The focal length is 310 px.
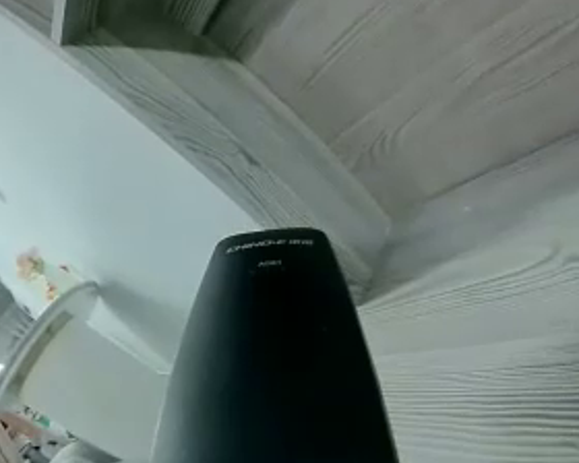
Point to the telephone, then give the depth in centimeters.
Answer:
(269, 395), 7.4 centimeters

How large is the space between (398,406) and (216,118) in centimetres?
25.7

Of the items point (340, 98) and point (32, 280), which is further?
point (32, 280)

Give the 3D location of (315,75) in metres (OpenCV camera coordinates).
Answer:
(0.025, -0.149, 0.295)

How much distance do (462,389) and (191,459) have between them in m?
0.149

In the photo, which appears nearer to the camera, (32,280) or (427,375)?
(427,375)

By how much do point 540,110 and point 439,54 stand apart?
0.313 ft

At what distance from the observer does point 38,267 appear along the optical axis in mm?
971

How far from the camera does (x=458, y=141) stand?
278 millimetres

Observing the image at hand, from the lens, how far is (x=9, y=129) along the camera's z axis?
1.953 ft

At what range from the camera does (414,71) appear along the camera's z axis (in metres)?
0.258

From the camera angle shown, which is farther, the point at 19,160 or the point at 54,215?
the point at 54,215

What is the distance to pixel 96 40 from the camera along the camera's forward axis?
225 mm

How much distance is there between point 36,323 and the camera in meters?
0.590

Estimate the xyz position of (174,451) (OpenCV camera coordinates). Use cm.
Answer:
(-3.0, 5.6, 6.5)

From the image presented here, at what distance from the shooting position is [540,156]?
0.779 ft

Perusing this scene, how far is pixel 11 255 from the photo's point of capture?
5.466 ft

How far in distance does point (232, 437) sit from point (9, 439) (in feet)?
12.737
